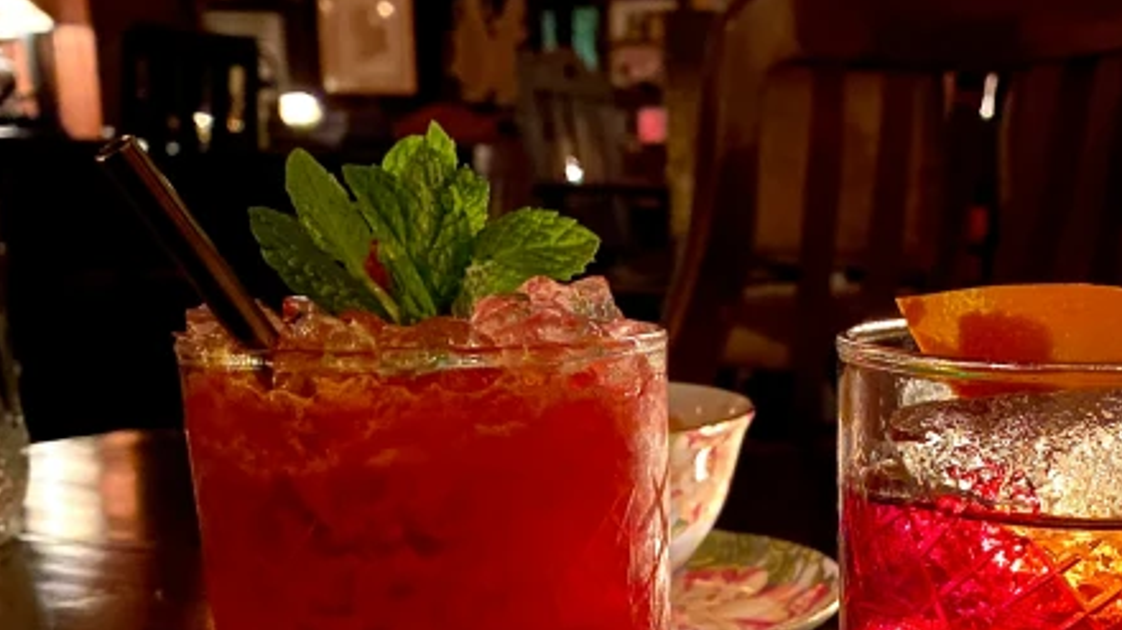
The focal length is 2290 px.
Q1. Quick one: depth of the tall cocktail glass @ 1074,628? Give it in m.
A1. Looks like 0.377 meters.

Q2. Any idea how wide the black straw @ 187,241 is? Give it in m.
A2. Around 0.007 meters across.

